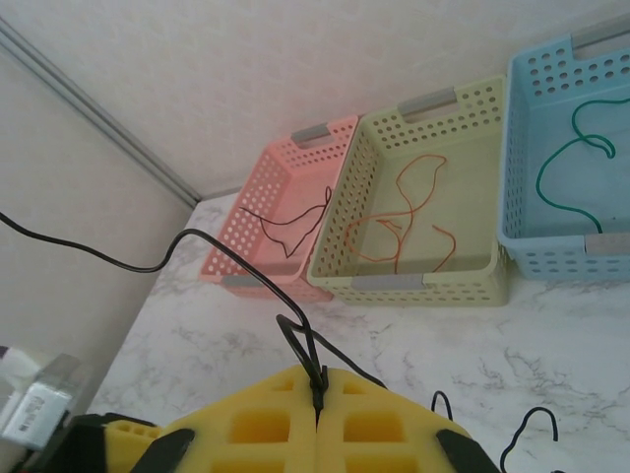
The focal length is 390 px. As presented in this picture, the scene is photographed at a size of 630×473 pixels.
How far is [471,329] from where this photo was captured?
39.7 cm

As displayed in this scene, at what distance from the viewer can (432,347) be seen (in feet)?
1.342

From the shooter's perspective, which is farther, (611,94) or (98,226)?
(98,226)

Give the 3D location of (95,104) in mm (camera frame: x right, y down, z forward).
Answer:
(-455, -279, 800)

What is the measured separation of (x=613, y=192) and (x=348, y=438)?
44.6 cm

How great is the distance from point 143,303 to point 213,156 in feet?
1.184

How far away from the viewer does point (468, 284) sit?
0.366m

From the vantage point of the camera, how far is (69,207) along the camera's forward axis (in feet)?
2.507

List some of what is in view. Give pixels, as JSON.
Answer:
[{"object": "thin black cable", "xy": [311, 362]}]

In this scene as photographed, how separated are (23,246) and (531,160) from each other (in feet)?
2.713

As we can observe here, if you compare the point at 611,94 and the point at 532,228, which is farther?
the point at 611,94

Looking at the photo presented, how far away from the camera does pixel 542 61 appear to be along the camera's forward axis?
1.528 feet

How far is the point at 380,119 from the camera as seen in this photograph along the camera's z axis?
579 mm

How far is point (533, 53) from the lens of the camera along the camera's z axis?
1.520 feet

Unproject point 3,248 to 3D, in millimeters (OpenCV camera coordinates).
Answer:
(-542, 16, 669)

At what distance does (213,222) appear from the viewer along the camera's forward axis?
0.840 metres

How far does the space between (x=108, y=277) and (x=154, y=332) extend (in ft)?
0.615

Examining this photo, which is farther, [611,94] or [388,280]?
[611,94]
